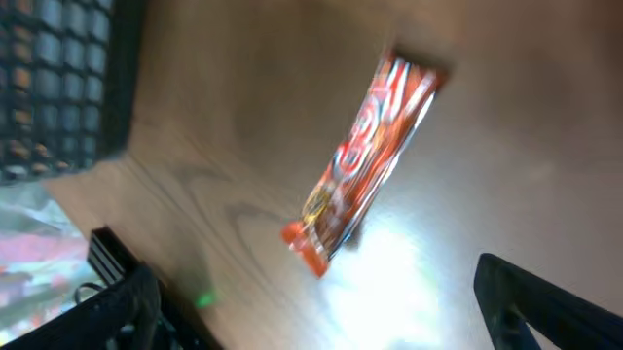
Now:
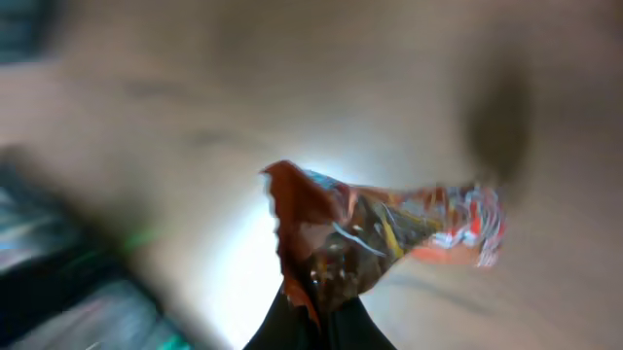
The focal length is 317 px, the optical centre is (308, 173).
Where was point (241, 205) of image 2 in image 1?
[275, 274]
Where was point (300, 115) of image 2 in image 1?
[313, 186]
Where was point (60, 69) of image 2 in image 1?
[130, 162]
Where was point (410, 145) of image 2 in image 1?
[424, 209]
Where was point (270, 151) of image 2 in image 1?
[292, 222]
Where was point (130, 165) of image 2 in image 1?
[184, 239]
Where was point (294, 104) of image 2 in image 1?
[307, 176]
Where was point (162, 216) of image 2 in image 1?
[212, 284]
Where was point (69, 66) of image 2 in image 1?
[135, 159]
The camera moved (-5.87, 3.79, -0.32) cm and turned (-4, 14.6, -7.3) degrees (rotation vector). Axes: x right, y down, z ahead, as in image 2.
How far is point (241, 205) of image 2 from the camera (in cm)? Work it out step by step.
In image 1: (275, 274)
Lens distortion: small
Without the rotation = (275, 274) rotated by (4, -14.6, 7.3) degrees = (179, 245)
Parallax in x = 179 − 241 = -62 px
Pixels from centre = 179 − 308 = -129 px
Depth = (focal length × move right − pixels from centre × move ahead) / parallax = (317 × (-5.87) − (-129) × (-0.32)) / (-62) = (-1860.79 − 41.28) / (-62) = -1902.07 / (-62) = 30.7 cm
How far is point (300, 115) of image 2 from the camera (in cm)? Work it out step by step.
In image 1: (313, 186)
Lens distortion: small
Without the rotation = (313, 186) rotated by (4, -14.6, 7.3) degrees = (231, 159)
Parallax in x = 231 − 300 = -69 px
Pixels from centre = 231 − 308 = -77 px
Depth = (focal length × move right − pixels from centre × move ahead) / parallax = (317 × (-5.87) − (-77) × (-0.32)) / (-69) = (-1860.79 − 24.64) / (-69) = -1885.43 / (-69) = 27.3 cm
